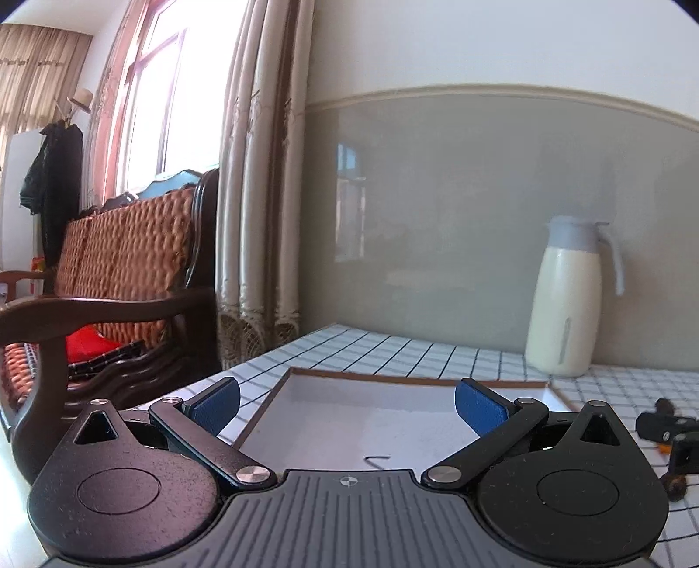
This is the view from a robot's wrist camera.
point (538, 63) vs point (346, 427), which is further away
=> Point (538, 63).
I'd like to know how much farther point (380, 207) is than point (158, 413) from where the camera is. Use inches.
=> 24.1 inches.
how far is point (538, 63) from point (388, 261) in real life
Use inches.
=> 23.3 inches.
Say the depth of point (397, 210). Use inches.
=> 26.7 inches.
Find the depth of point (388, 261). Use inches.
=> 27.6 inches.
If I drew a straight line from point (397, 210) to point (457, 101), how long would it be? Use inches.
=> 11.3 inches.
